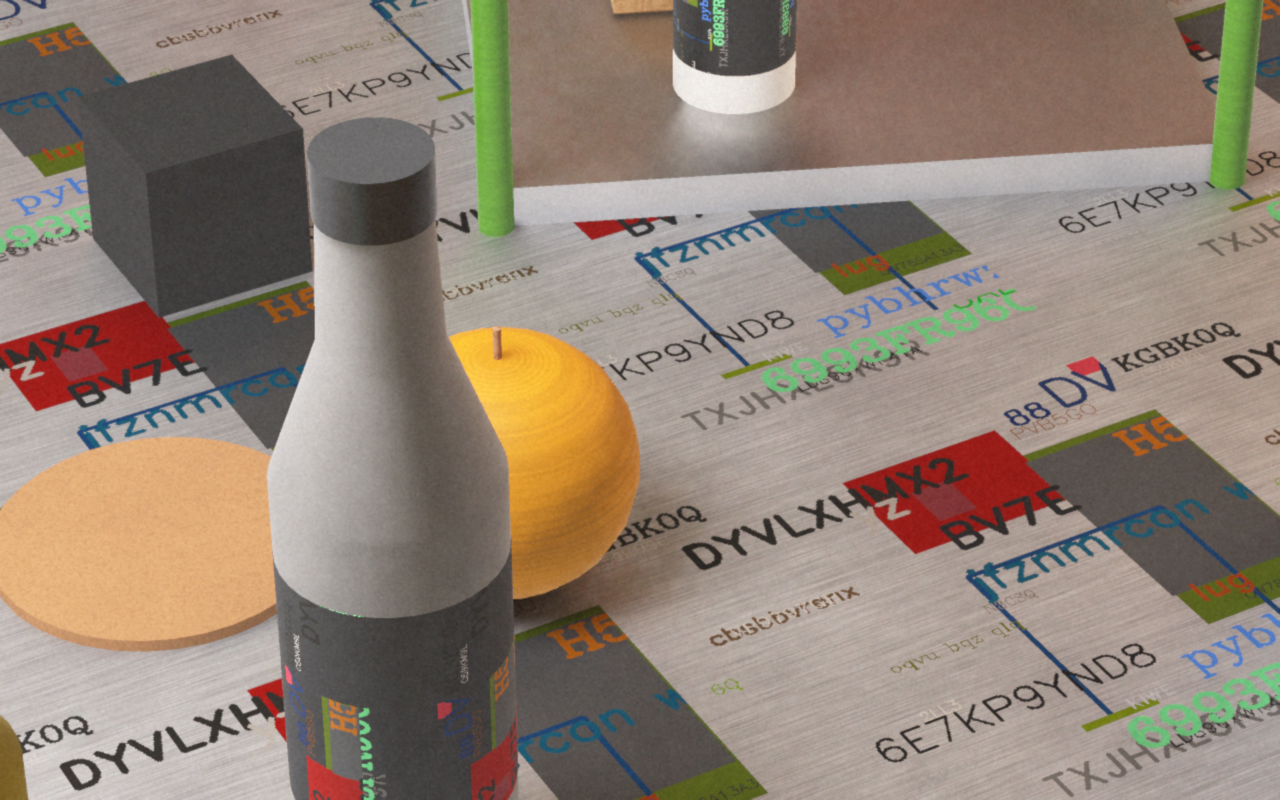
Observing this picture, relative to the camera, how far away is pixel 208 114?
1249 millimetres

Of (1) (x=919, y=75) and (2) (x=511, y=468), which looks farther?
(1) (x=919, y=75)

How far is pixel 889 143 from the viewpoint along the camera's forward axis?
1311mm

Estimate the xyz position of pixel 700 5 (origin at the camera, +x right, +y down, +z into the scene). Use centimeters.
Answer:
(2.1, -13.5, 130.7)

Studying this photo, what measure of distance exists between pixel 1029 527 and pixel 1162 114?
227 mm

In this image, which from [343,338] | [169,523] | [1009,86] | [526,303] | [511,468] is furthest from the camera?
[1009,86]

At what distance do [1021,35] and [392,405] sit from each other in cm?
51.4

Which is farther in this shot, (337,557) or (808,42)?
(808,42)

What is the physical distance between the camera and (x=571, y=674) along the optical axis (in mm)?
1100

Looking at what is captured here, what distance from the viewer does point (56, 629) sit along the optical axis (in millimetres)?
1113

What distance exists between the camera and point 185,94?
49.61 inches

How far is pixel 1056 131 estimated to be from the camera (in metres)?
1.316

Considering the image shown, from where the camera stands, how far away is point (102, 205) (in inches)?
50.02

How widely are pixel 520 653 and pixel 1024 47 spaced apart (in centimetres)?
36.8

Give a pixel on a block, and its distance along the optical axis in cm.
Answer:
[196,184], 123.2 cm

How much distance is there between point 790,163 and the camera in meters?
1.300

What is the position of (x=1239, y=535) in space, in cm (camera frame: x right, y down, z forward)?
(18.1, 4.1, 115.2)

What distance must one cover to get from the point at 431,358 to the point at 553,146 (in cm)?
40.1
